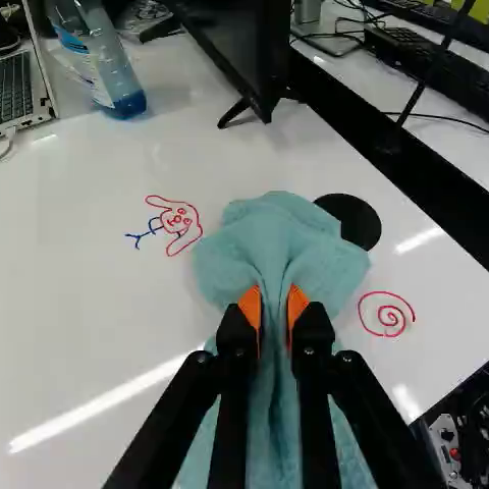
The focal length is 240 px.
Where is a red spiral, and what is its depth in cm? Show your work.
Position in the image: (391, 324)
Endpoints: (358, 314), (415, 314)
Span in pixels = 415 - 358 = 57 px
Actual span: about 5.5 cm
Depth = focal length * actual span / span in pixels = 240 * 5.5 / 57 = 23.2 cm
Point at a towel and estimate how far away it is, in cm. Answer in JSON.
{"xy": [280, 242], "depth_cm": 19.7}
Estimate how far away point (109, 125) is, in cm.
38.2
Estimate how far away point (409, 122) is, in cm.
37.1
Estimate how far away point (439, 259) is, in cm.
26.2
